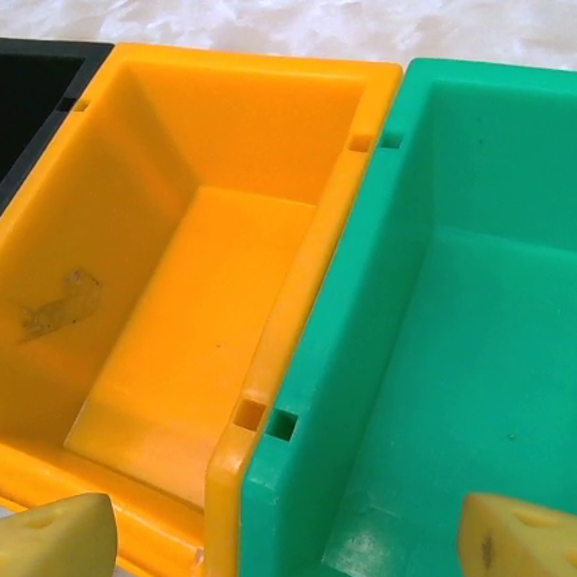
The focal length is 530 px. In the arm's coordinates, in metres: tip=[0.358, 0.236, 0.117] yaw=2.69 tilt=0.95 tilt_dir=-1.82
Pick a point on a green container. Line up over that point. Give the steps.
Green container: at (506, 340)
Going straight down, the gripper lands at: (367, 553)
Offset right in the picture ≈ 0.059 m
Offset up in the picture ≈ 0.072 m
Picture right, in the arm's axes = (cos(yaw), sin(yaw)) = (cos(2.69), sin(2.69)) = (-0.900, 0.436)
Picture up, in the arm's axes = (-sin(yaw), cos(yaw)) = (-0.436, -0.900)
Move = offset right × picture right + offset up × picture up = 0.059 × (-0.900, 0.436) + 0.072 × (-0.436, -0.900) = (-0.084, -0.039) m
Goal = tip + move = (0.358, 0.236) + (-0.084, -0.039) = (0.274, 0.197) m
Distance to move = √((-0.084)² + (-0.039)²) = 0.093 m
Lined up before moving (within 0.02 m)? 0.093 ≥ 0.02, so no
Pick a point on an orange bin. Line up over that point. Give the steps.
Orange bin: at (105, 351)
Going straight down, the gripper lands at: (367, 553)
Offset right in the picture ≈ -0.110 m
Offset up in the picture ≈ 0.085 m
Picture right, in the arm's axes = (cos(yaw), sin(yaw)) = (cos(2.69), sin(2.69)) = (-0.900, 0.436)
Picture up, in the arm's axes = (-sin(yaw), cos(yaw)) = (-0.436, -0.900)
Move = offset right × picture right + offset up × picture up = -0.110 × (-0.900, 0.436) + 0.085 × (-0.436, -0.900) = (0.062, -0.124) m
Goal = tip + move = (0.358, 0.236) + (0.062, -0.124) = (0.420, 0.112) m
Distance to move = √(0.062² + (-0.124)²) = 0.139 m
Lined up before moving (within 0.02 m)? 0.139 ≥ 0.02, so no
